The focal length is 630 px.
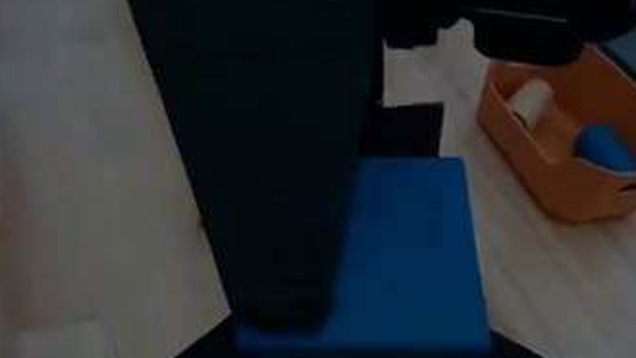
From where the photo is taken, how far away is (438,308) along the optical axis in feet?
0.273

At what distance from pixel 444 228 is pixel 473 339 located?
1.8cm

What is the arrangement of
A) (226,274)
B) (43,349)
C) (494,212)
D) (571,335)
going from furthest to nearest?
1. (494,212)
2. (571,335)
3. (43,349)
4. (226,274)

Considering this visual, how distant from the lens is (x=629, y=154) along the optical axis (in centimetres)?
48.1

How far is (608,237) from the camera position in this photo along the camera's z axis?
1.497ft

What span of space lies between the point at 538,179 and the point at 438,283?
1.301ft

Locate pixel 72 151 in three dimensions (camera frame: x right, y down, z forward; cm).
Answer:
(-16.4, -1.8, 41.5)

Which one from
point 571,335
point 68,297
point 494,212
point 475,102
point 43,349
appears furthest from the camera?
point 475,102

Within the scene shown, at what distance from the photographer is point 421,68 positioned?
0.570 meters

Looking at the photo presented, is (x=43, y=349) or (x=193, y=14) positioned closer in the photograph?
(x=193, y=14)

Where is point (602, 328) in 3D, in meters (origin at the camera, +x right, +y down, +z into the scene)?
(0.179, 0.094, 0.395)

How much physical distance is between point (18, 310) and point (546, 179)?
35.1cm

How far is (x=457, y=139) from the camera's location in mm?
506

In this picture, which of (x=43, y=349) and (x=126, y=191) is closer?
(x=43, y=349)

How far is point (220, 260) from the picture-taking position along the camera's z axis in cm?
8.0

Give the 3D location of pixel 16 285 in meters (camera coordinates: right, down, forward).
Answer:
(-0.165, 0.058, 0.334)

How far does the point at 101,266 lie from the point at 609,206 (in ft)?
1.114

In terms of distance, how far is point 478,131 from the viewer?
0.519 metres

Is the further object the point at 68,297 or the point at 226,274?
the point at 68,297

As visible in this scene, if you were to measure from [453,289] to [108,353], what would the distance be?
0.274 meters

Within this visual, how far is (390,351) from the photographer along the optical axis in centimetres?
8.0

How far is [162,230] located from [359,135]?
317 millimetres

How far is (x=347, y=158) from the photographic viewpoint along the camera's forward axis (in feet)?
0.269
